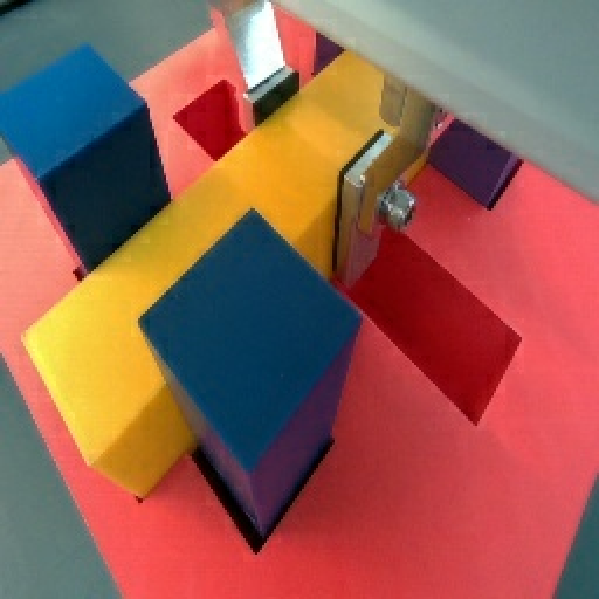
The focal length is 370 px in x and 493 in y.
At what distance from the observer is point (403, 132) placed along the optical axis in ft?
0.337

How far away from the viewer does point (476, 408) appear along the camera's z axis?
0.148m

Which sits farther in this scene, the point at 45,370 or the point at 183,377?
the point at 45,370

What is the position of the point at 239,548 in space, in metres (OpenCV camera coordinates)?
(-0.014, 0.051, 0.099)

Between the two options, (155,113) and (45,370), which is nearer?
(45,370)

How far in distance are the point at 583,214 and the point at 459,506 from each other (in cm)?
11.5

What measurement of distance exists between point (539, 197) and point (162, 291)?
157 millimetres

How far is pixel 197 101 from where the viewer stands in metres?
0.183

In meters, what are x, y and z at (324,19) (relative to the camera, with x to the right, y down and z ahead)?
(0.006, -0.043, 0.075)

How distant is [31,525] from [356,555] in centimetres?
13.7

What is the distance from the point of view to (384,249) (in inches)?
6.32

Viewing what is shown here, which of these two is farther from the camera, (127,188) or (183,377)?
(127,188)

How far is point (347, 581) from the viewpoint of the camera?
0.096 metres

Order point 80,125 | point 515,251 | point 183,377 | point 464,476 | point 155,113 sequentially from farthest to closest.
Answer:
point 155,113 → point 515,251 → point 464,476 → point 80,125 → point 183,377

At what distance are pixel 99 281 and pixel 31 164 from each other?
0.027 m

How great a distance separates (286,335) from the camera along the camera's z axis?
0.211ft

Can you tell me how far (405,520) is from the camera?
103mm

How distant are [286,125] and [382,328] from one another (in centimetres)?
9.2

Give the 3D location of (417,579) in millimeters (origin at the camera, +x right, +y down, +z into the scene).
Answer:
(33, 56, 97)

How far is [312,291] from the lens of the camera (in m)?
0.068

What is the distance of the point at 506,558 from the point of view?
9.9 cm

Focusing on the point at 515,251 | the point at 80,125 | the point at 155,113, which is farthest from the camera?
the point at 155,113

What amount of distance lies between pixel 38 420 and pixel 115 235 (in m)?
0.052
